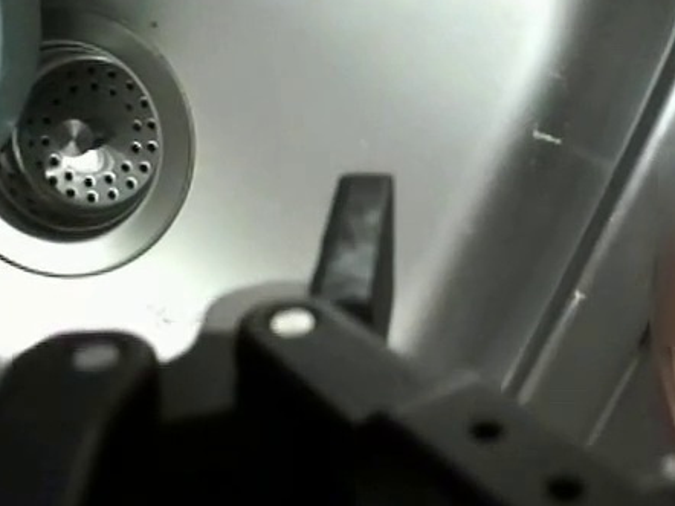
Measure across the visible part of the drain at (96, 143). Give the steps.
Actual size ~ 11.4 cm
Endpoints: (26, 267), (151, 48)
Size in pixels = sqrt((151 - 26)**2 + (267 - 48)**2) = 252 px
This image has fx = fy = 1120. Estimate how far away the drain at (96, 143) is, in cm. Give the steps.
Depth = focal length * actual size / size in pixels = 1120 * 11.4 / 252 = 50.7 cm
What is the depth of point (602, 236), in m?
0.305
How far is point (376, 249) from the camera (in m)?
0.132
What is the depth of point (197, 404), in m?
0.110
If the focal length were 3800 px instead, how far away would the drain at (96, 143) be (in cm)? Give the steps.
Depth = focal length * actual size / size in pixels = 3800 * 11.4 / 252 = 171.9 cm
